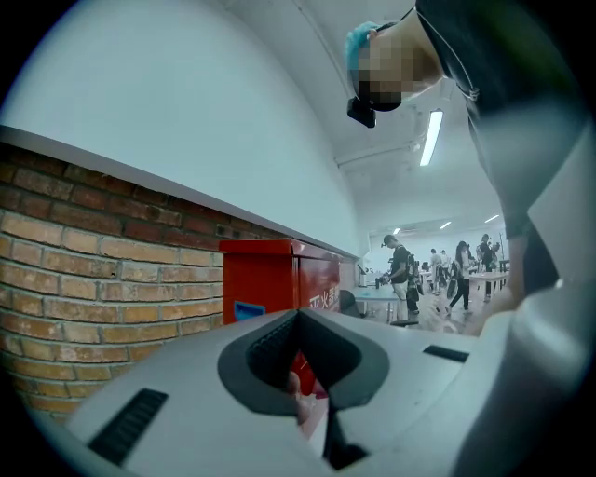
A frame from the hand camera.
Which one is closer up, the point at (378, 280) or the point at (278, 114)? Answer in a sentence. From the camera's viewpoint, the closer of the point at (378, 280) and the point at (278, 114) is the point at (278, 114).
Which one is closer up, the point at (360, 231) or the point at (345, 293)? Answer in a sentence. From the camera's viewpoint, the closer of the point at (360, 231) and the point at (345, 293) is the point at (345, 293).
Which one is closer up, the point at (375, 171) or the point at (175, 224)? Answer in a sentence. From the camera's viewpoint, the closer of the point at (375, 171) and the point at (175, 224) is the point at (175, 224).
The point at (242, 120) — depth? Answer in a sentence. The point at (242, 120) has a depth from the camera of 44 centimeters.
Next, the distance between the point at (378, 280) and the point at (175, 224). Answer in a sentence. Taking depth into account, the point at (378, 280) and the point at (175, 224) are 302 centimeters apart.
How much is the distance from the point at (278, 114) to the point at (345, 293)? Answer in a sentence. A straight line from the point at (278, 114) to the point at (345, 293) would be 148 centimeters long.
